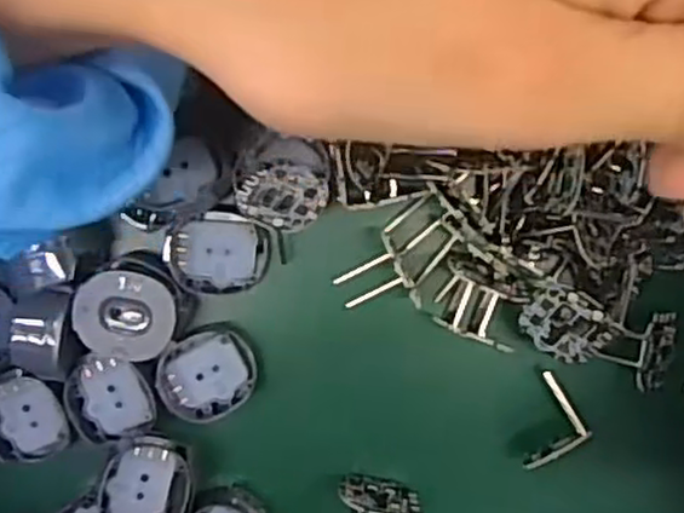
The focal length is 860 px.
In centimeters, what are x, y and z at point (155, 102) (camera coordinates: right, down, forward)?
(-3.5, -2.9, 15.8)

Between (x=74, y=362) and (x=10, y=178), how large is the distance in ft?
0.41

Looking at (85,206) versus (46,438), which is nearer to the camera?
(85,206)

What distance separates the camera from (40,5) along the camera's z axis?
133 mm

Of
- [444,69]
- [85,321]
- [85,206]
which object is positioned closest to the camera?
[444,69]

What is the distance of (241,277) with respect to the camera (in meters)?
0.25

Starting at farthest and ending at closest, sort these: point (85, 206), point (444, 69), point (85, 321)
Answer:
point (85, 321) → point (85, 206) → point (444, 69)

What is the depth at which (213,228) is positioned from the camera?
249mm

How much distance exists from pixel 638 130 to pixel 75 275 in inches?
6.37

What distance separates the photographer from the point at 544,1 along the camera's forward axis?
111 millimetres

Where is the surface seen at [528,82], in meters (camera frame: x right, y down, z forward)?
(0.024, -0.023, 0.113)

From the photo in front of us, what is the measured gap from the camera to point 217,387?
253 millimetres

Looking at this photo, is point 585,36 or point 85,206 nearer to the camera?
point 585,36

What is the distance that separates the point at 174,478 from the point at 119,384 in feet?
0.11

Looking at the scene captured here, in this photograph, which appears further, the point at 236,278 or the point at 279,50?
the point at 236,278

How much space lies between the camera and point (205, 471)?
0.27 metres

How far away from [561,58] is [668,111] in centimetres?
1.9

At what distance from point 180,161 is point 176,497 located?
0.10 metres

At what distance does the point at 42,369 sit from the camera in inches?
9.34

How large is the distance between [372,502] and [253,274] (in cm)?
7.4

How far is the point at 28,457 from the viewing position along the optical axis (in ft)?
0.84

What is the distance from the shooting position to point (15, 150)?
0.436 ft

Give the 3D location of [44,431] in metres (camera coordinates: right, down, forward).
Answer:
(-0.090, 0.053, 0.256)
